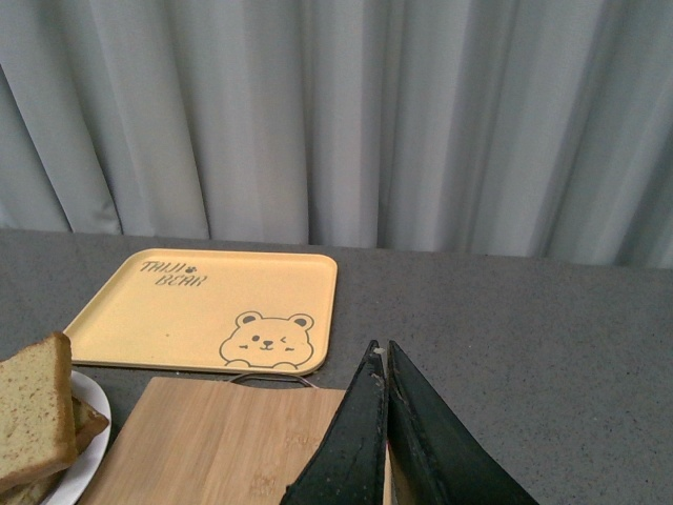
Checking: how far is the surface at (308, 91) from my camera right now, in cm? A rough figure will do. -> roughly 58cm
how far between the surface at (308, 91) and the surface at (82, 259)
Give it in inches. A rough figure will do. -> roughly 17in
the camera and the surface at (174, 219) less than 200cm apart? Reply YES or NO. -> YES
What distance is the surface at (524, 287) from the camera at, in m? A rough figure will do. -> roughly 0.59m
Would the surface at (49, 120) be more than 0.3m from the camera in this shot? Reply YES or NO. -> YES
